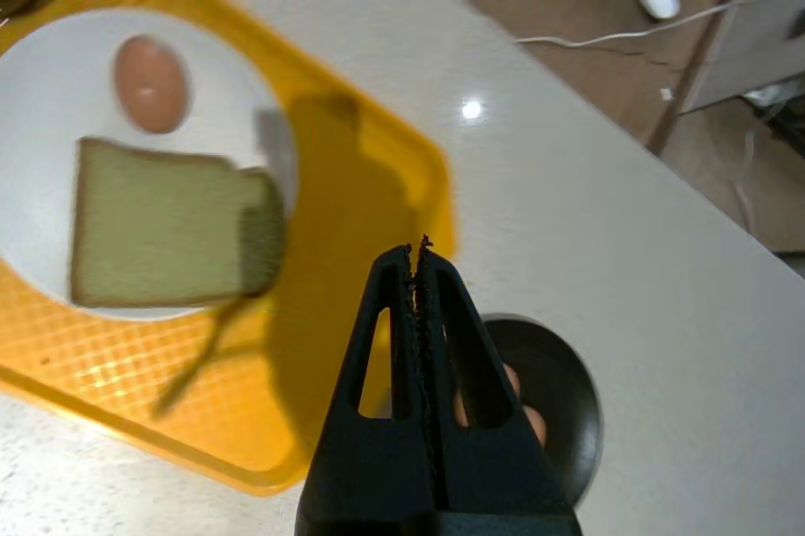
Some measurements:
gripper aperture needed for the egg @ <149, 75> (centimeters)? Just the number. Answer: 4.3
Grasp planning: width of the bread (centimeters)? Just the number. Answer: 13.0
